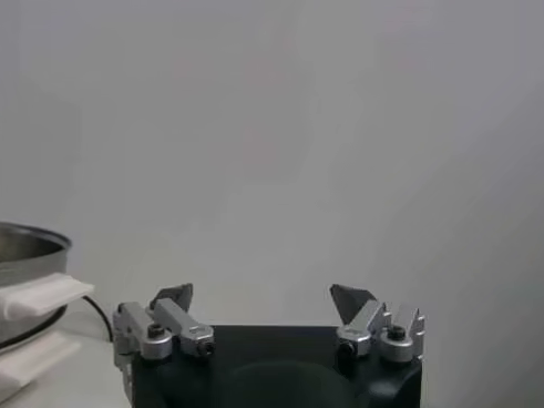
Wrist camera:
The surface at column 103, row 256 is at a depth of 0.65 m.
distance from the surface at column 228, row 293 to the surface at column 103, row 256 is roughly 0.25 m
The camera sees the surface at column 83, row 347 at a depth of 0.61 m.
